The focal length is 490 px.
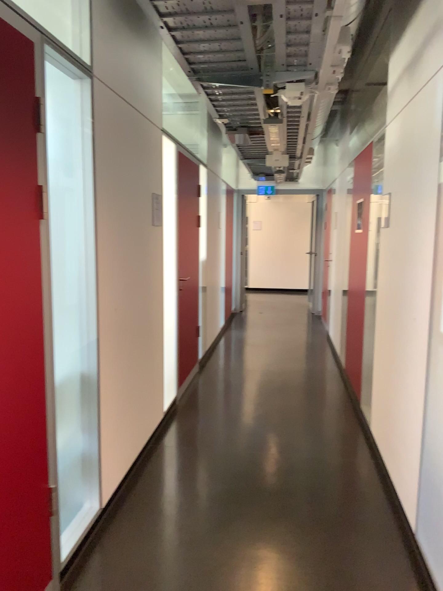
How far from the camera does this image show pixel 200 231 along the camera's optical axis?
4.97 m

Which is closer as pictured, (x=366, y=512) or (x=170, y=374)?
(x=366, y=512)

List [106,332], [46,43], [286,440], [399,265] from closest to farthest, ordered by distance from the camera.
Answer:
[46,43] < [106,332] < [399,265] < [286,440]

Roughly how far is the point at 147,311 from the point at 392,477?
178 centimetres

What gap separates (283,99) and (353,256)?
5.40 feet

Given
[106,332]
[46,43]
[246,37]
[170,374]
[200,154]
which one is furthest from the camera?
[200,154]

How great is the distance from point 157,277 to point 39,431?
179cm

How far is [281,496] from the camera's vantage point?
8.93 ft

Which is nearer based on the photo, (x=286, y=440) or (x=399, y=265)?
(x=399, y=265)

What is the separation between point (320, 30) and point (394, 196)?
103 centimetres

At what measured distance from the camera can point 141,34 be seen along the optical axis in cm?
296

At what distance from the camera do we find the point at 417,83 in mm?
2369

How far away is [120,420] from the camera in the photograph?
2705mm

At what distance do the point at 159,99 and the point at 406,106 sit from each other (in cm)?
167

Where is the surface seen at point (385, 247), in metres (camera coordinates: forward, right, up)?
(3.02, 1.00, 0.29)

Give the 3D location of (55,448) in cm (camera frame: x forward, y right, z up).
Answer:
(202, -68, -63)

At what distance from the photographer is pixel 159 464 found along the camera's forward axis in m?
3.06

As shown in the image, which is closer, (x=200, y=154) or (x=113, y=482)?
(x=113, y=482)

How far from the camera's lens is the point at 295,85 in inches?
113

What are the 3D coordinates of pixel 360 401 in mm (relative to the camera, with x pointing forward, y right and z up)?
(3869, 1080, -847)

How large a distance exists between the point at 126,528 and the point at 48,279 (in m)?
1.36

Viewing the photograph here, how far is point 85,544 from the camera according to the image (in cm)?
230

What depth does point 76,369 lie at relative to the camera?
7.68 ft
